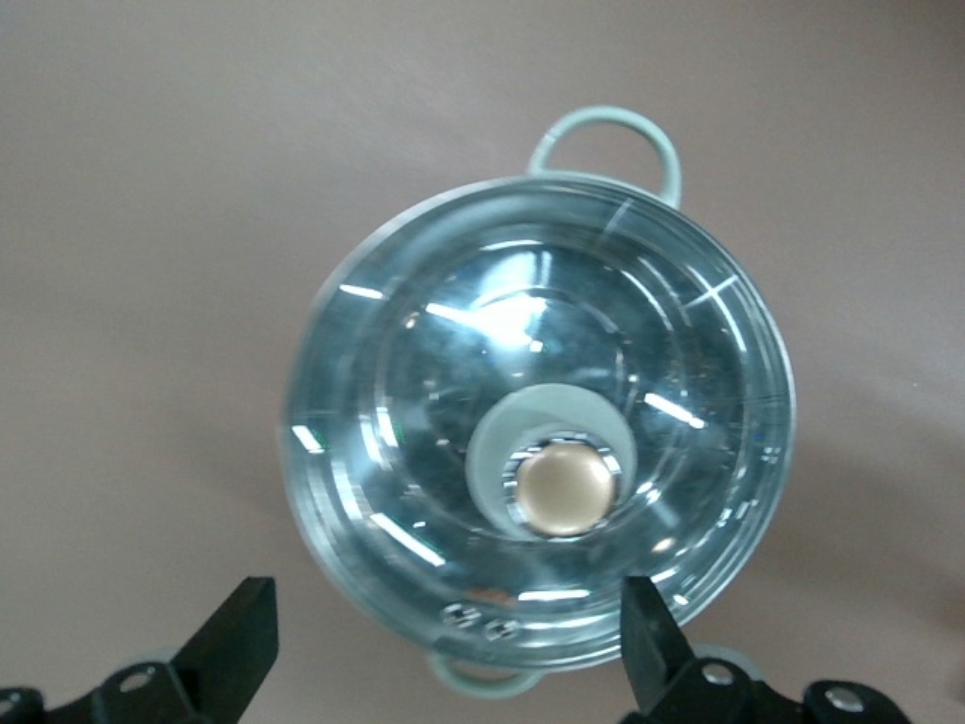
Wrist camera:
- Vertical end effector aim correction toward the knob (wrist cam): Up
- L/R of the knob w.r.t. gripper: Right
